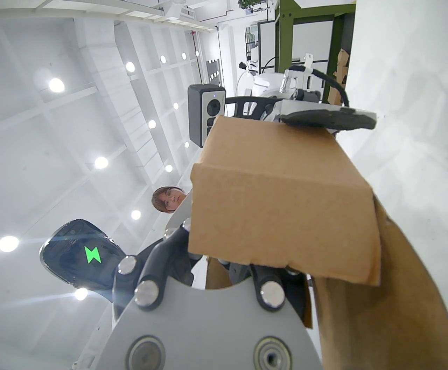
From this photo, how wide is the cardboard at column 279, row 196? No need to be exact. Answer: Approx. 74 mm
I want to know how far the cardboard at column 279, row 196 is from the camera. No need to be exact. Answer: Approx. 68 mm
